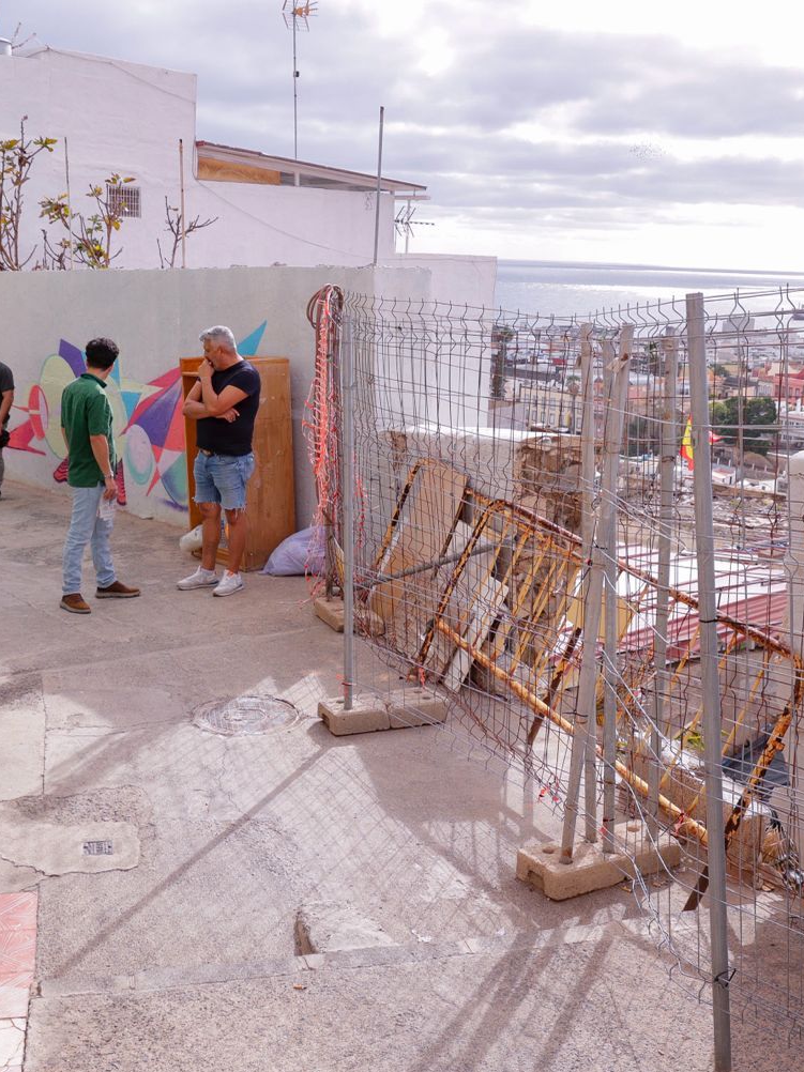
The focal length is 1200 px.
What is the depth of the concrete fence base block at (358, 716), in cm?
631.6
